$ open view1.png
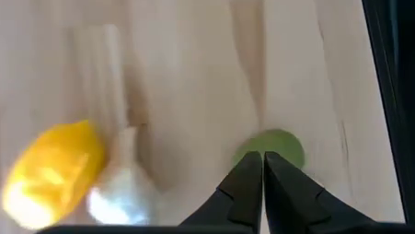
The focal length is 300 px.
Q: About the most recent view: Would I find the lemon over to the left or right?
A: left
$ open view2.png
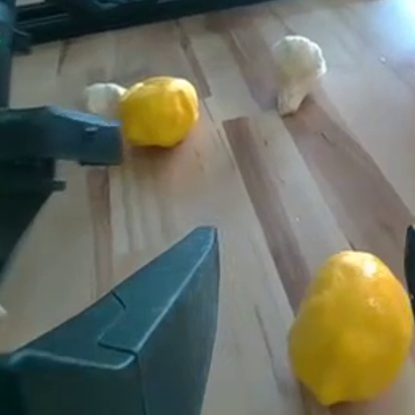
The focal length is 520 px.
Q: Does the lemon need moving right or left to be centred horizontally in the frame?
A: left
